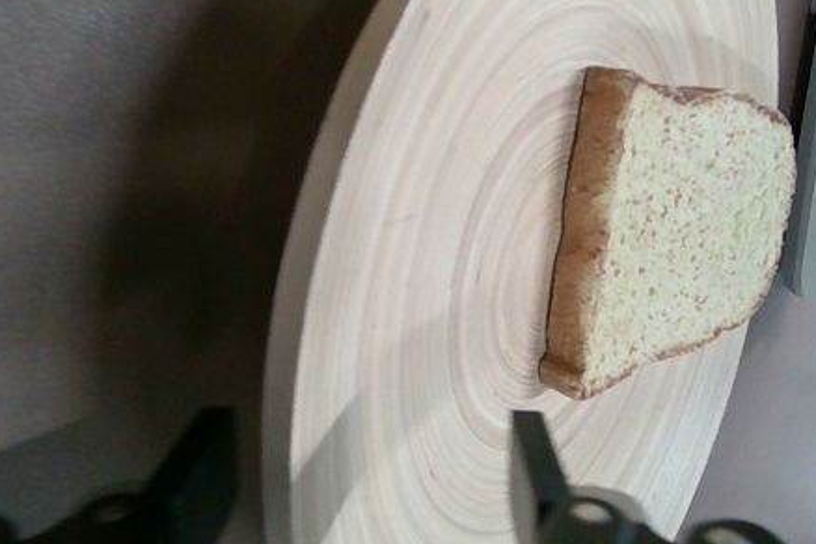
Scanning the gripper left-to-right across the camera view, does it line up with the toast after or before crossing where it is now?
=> after
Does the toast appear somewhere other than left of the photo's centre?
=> yes
